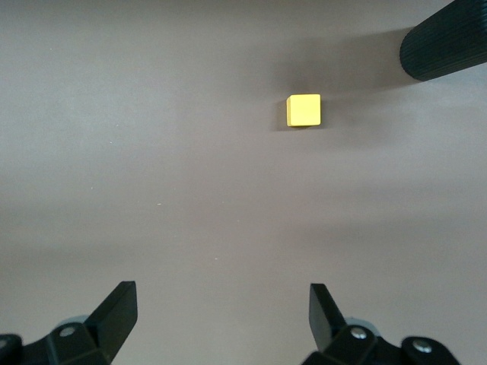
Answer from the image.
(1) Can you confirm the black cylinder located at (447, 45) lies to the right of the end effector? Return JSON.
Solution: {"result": true}
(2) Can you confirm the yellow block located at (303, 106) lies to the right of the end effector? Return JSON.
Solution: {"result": true}
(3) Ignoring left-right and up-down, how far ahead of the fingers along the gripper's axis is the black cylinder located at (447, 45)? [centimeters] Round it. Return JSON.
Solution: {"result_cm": 25}
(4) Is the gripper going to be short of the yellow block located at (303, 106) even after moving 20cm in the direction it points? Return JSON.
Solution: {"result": true}
